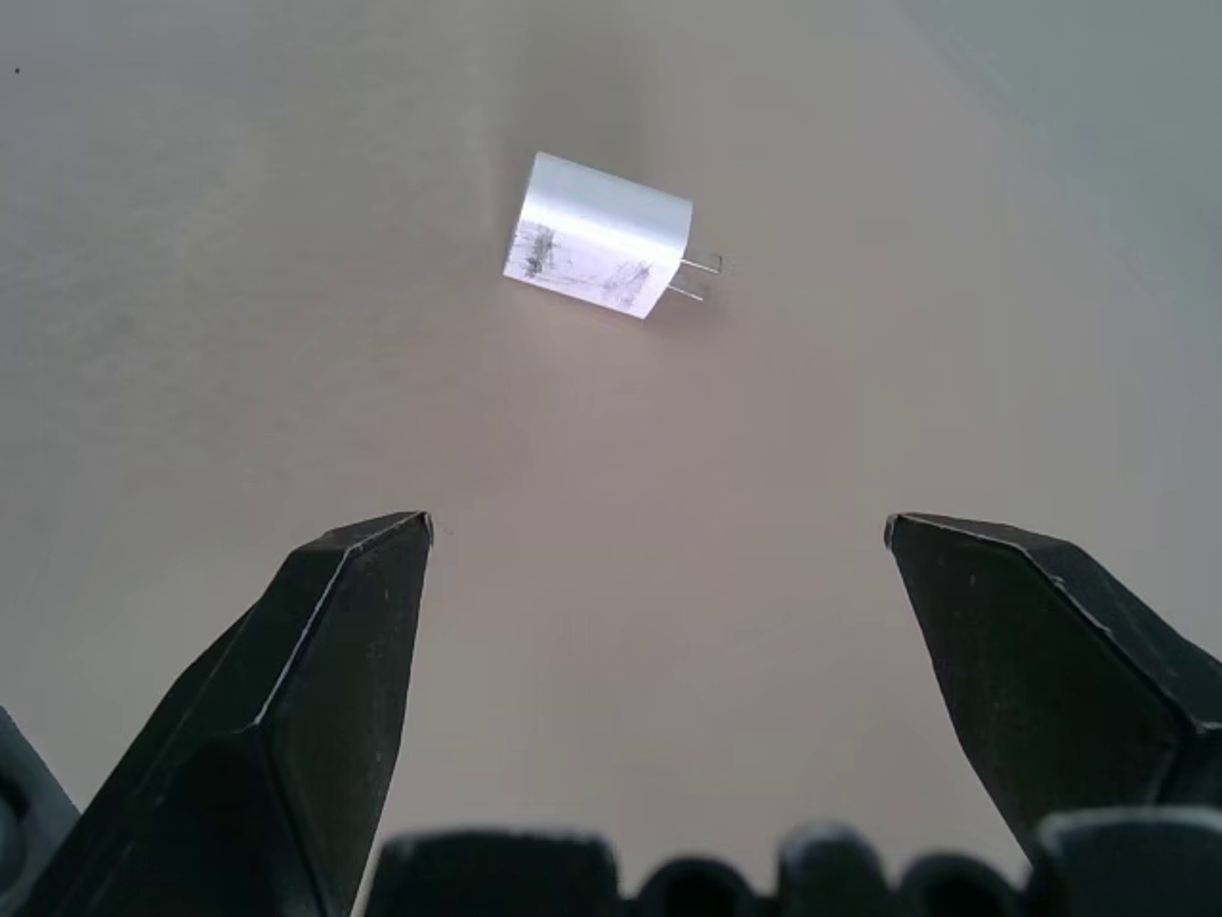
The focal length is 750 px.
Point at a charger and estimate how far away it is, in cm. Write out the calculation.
Pixel: (594, 234)
Endpoints: (597, 307), (637, 183)
Apparent size = √((637 − 597)² + (307 − 183)²) = 130 px
Physical size ≈ 4.0 cm
Depth = focal length × physical size ÷ apparent size = 750 × 4.0 ÷ 130 = 23.1 cm
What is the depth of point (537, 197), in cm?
20.7
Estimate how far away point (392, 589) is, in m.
0.09
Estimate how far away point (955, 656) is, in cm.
8.7
